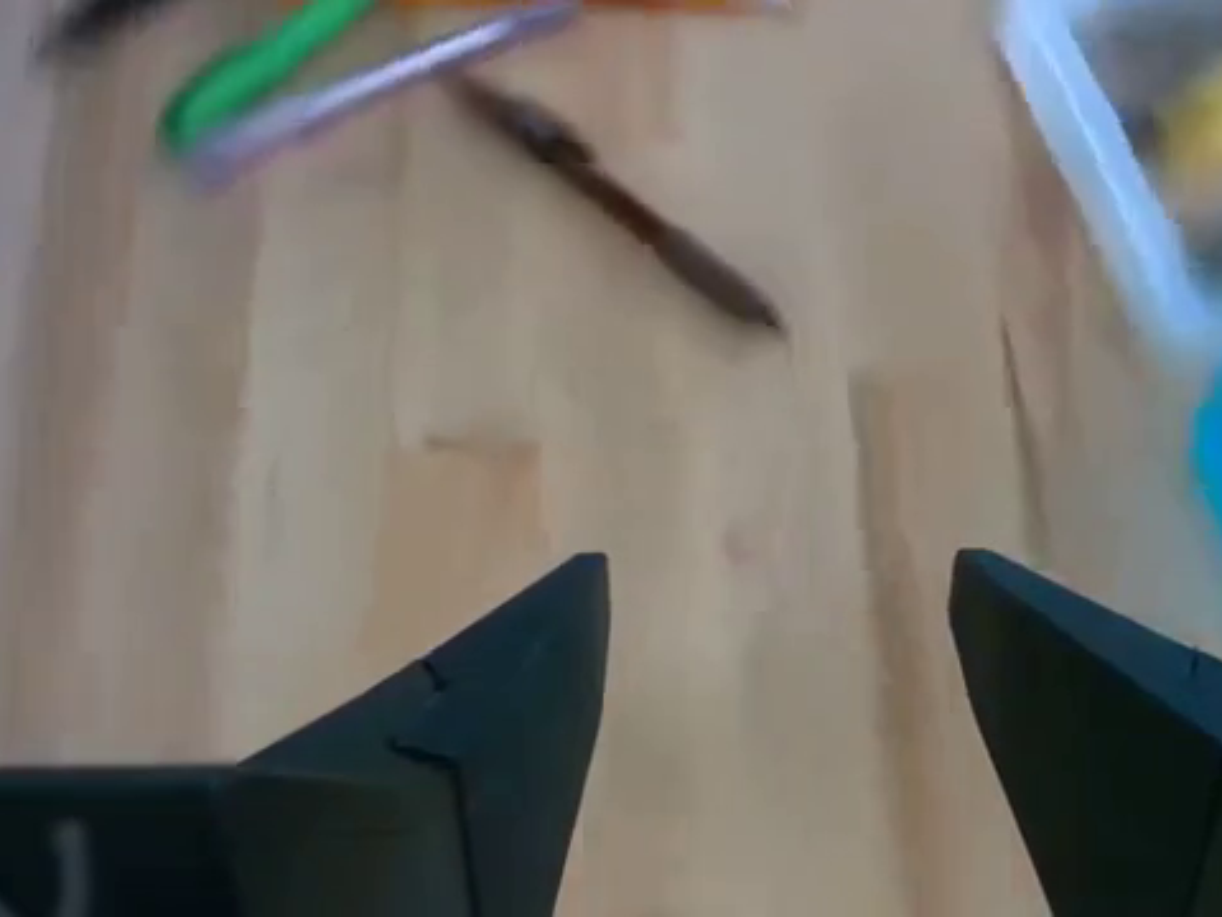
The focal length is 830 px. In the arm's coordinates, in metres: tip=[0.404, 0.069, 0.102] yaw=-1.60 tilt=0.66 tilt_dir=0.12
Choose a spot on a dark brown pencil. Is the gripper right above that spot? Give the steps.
Dark brown pencil: at (625, 207)
Spot straight below the gripper: (810, 650)
Error right in the picture ≈ -0.050 m
Error up in the picture ≈ 0.125 m
Picture right, in the arm's axes = (cos(yaw), sin(yaw)) = (cos(-1.60), sin(-1.60)) = (-0.029, -1.000)
Picture up, in the arm's axes = (-sin(yaw), cos(yaw)) = (1.000, -0.029)
Move = error right × picture right + error up × picture up = -0.050 × (-0.029, -1.000) + 0.125 × (1.000, -0.029) = (0.126, 0.046) m
New position = tip + move = (0.404, 0.069) + (0.126, 0.046) = (0.530, 0.115) m
Length of the move = √(0.126² + 0.046²) = 0.134 m
Lined up (within 0.02 m)? 0.134 ≥ 0.02, so no
